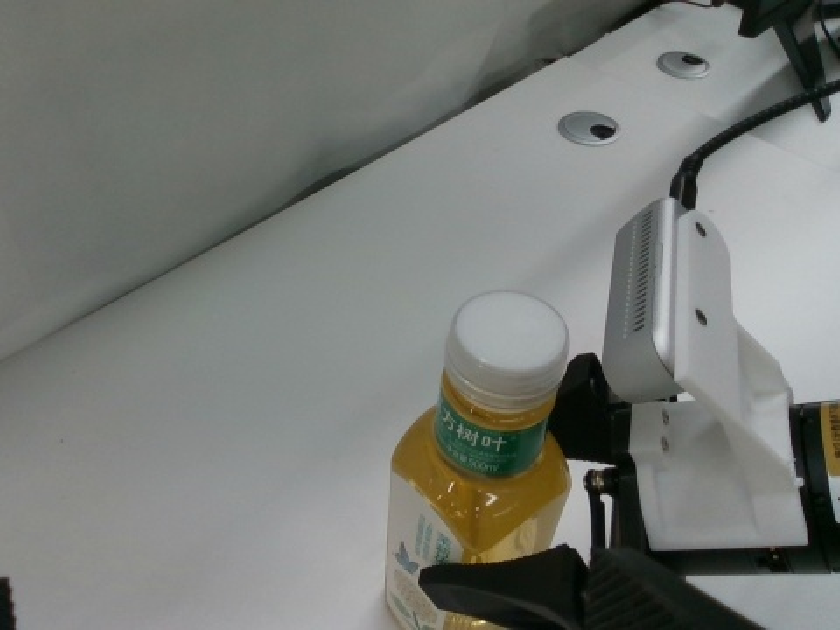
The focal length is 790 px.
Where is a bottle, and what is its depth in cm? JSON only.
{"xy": [487, 482], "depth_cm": 26.0}
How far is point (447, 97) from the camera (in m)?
0.700
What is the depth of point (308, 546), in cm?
40.5
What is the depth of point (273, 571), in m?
0.398
